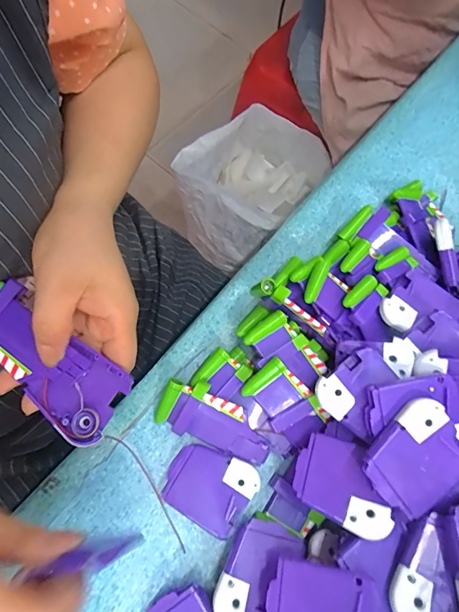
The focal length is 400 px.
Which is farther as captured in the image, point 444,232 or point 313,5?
point 313,5

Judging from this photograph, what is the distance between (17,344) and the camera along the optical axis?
261 millimetres

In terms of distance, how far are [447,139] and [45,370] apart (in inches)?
17.83

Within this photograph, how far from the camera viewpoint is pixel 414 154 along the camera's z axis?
42.1cm

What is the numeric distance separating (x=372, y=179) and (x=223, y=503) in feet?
1.088

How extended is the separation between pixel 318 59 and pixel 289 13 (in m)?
0.239

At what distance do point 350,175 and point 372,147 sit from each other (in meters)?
0.048

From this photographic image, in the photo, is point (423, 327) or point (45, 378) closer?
point (45, 378)

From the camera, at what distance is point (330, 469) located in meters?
0.264

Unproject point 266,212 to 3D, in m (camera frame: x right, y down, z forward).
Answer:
(0.074, -0.187, 0.792)

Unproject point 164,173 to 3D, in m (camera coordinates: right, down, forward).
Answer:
(-0.211, -0.430, 1.286)

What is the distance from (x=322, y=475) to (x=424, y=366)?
102 mm

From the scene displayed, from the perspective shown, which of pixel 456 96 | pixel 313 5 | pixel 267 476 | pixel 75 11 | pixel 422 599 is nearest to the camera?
pixel 422 599

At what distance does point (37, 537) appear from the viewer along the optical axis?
0.213 meters

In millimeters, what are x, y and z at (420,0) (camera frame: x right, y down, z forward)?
(276, -441, 572)

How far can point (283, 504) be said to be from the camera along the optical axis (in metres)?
0.295

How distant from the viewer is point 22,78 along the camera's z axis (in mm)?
226

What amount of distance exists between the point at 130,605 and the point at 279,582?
0.361 feet

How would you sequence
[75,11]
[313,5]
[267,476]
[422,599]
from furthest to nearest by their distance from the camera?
[313,5] → [267,476] → [75,11] → [422,599]

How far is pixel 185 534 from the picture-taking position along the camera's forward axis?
0.289 metres

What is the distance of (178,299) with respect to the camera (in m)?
0.492

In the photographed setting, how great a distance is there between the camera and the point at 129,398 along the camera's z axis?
31.6 cm

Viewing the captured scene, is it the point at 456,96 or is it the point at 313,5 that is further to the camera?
the point at 313,5
